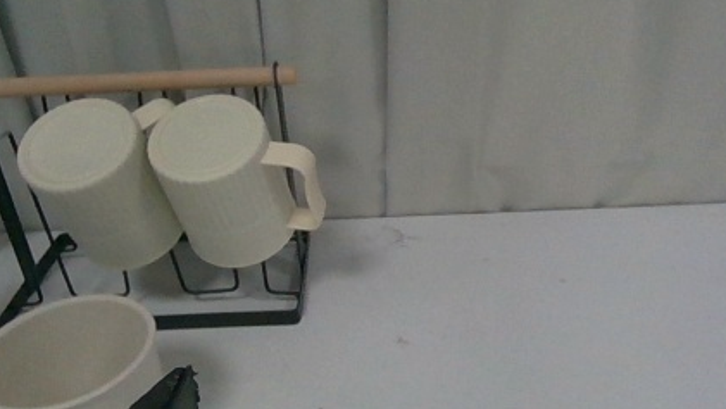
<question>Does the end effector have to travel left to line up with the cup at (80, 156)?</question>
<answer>Yes</answer>
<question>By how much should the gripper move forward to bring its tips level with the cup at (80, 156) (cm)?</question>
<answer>30.0 cm</answer>
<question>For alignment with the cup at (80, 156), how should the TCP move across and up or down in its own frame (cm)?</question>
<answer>Left by 19.9 cm and down by 10.6 cm</answer>
